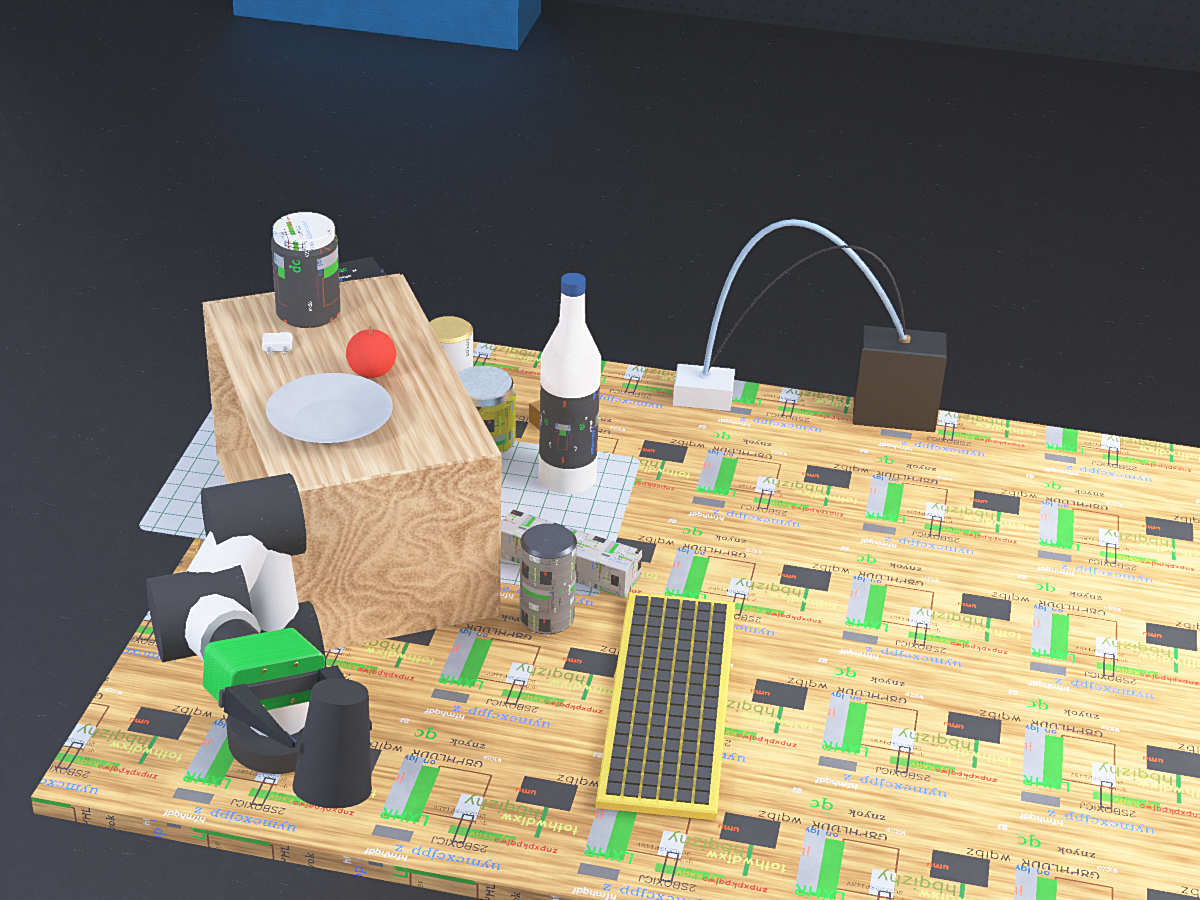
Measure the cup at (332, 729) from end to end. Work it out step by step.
Actual size: about 11.9 cm
Edge pixels: (332, 678), (332, 808)
Size in the image = 808 - 678 = 130 px
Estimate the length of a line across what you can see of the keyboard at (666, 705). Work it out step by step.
Actual size: about 12.8 cm
Edge pixels: (612, 700), (725, 711)
Size in the image = sqrt((725 - 612)^2 + (711 - 700)^2) = 114 px
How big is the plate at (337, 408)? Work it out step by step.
Actual size: about 14.3 cm
Edge pixels: (266, 408), (391, 408)
Size in the image = 391 - 266 = 125 px
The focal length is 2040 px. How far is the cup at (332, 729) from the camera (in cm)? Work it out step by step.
Depth = focal length * actual size / size in the image = 2040 * 11.9 / 130 = 186.7 cm
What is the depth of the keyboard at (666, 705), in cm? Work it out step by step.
Depth = focal length * actual size / size in the image = 2040 * 12.8 / 114 = 229.1 cm
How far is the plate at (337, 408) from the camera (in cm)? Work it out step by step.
Depth = focal length * actual size / size in the image = 2040 * 14.3 / 125 = 233.4 cm
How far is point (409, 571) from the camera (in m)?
2.358
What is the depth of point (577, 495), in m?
2.650
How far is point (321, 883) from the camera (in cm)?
299.4
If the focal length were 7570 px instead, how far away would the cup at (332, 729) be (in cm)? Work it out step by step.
Depth = focal length * actual size / size in the image = 7570 * 11.9 / 130 = 692.9 cm
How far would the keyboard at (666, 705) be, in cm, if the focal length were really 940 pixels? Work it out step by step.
Depth = focal length * actual size / size in the image = 940 * 12.8 / 114 = 105.5 cm
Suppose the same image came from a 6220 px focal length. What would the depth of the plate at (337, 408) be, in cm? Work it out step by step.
Depth = focal length * actual size / size in the image = 6220 * 14.3 / 125 = 711.6 cm
